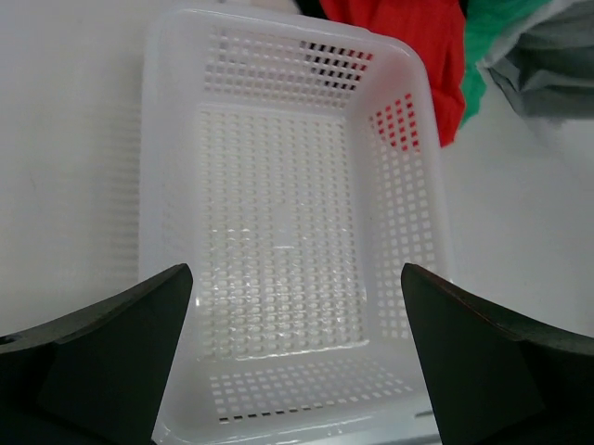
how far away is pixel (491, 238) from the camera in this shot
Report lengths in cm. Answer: 49.0 cm.
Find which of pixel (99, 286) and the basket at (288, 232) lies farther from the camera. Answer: The basket at (288, 232).
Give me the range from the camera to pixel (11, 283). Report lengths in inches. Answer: 12.1 in.
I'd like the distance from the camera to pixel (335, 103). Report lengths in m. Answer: 0.427 m.
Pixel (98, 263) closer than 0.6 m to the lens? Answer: Yes.
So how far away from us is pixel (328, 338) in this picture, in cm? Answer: 38.7 cm.
